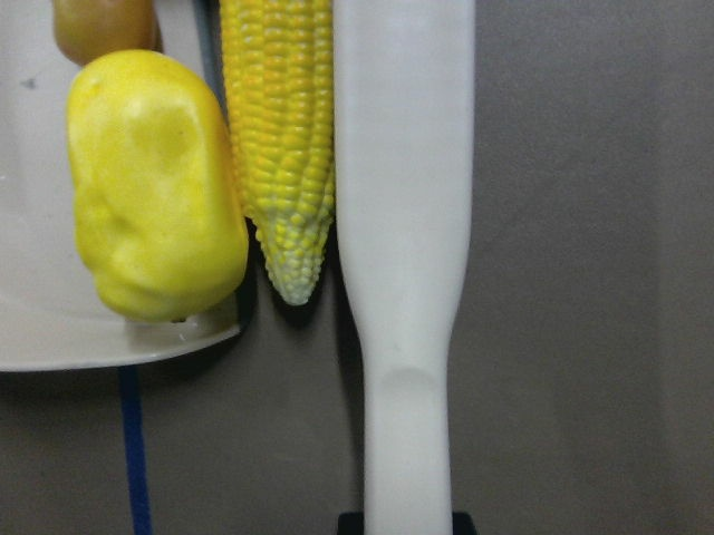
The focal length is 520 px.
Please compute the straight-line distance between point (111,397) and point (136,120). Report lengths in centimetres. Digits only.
13.4

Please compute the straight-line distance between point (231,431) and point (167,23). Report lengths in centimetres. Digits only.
17.0

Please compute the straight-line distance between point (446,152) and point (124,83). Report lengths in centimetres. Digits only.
10.6

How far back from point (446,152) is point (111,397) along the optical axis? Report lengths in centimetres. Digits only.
10.5

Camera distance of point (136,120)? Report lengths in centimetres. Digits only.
16.0

